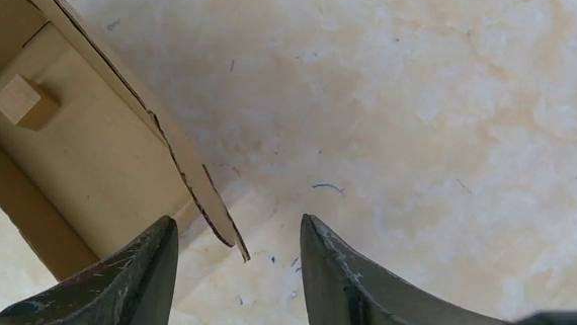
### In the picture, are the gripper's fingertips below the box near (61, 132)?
Yes.

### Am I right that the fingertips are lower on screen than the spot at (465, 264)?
No.

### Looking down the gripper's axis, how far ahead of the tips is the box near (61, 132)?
135 mm.

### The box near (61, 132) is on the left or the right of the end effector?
Left.

